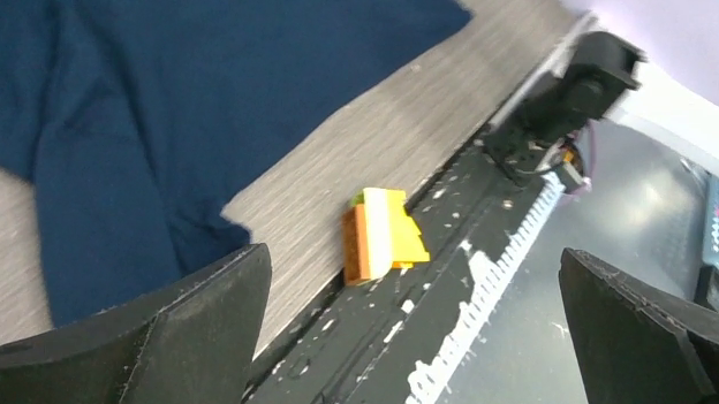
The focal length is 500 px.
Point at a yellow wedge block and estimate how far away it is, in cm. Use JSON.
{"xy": [386, 236], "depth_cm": 42.4}
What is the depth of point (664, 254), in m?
0.711
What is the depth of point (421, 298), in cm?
46.0
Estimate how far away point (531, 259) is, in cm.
55.7
